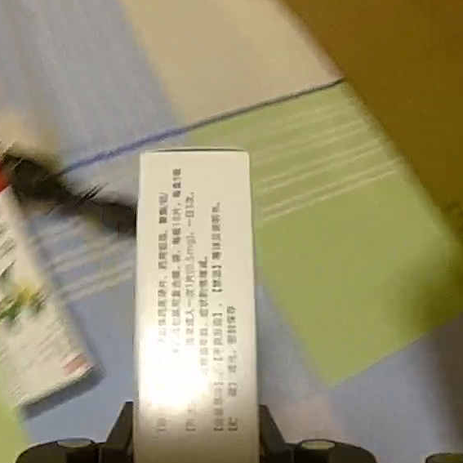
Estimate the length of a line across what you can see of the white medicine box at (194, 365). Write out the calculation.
Actual span ≈ 2.4 cm
Edges: (136, 366), (257, 365)
Apparent span = √((257 - 136)² + (366 - 365)²) = 121 px
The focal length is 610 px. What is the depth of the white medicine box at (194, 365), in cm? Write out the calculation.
Depth = focal length × actual span / apparent span = 610 × 2.4 / 121 = 12.1 cm
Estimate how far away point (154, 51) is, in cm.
38.2
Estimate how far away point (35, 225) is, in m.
0.323
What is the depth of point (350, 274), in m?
0.334
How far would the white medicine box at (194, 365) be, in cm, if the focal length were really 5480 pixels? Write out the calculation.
Depth = focal length × actual span / apparent span = 5480 × 2.4 / 121 = 108.7 cm
